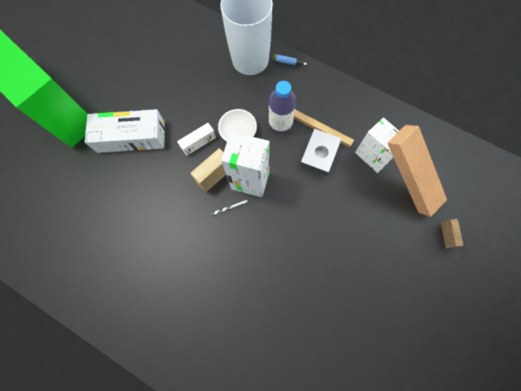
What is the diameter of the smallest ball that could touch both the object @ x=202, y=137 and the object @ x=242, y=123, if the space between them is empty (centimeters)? 1.1
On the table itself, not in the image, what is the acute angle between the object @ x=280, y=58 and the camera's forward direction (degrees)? 71
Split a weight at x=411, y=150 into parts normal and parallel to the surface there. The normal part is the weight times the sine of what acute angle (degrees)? 49
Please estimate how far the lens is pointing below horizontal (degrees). 74
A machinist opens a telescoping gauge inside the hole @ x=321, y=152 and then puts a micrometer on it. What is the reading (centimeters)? 3.1
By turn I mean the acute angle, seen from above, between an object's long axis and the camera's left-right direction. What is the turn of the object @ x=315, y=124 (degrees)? 31
